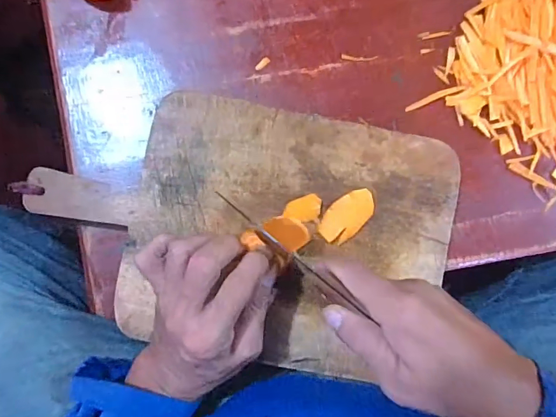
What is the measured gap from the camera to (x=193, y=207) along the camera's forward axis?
395mm

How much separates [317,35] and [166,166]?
0.20 m

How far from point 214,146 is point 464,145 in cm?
25.3

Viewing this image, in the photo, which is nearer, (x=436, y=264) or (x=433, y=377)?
(x=433, y=377)

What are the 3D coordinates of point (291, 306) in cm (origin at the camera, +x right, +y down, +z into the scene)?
(1.2, 9.0, 39.5)

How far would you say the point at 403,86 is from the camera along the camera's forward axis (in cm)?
43.9

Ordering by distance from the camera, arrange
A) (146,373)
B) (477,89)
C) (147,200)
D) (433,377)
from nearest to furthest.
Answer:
(433,377) → (146,373) → (147,200) → (477,89)

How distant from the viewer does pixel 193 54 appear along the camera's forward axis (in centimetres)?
42.6

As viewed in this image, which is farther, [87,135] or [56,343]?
[87,135]

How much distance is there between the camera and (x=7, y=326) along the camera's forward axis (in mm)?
360

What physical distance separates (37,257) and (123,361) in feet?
0.43

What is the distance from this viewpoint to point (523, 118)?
0.43 metres

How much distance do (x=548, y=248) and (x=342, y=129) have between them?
25.0 centimetres

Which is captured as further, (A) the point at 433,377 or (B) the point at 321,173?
(B) the point at 321,173

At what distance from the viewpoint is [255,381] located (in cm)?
39.6

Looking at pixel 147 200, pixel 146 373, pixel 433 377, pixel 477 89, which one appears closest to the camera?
pixel 433 377

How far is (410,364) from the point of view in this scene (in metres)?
0.27

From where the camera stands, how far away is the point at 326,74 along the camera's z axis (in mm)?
435

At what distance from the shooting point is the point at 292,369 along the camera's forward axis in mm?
401

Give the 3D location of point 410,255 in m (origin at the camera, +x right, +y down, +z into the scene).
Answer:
(0.125, 0.044, 0.406)

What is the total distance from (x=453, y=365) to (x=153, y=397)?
0.23 m

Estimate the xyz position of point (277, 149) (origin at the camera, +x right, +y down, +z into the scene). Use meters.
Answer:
(-0.001, -0.055, 0.402)

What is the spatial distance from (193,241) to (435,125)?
0.28 meters
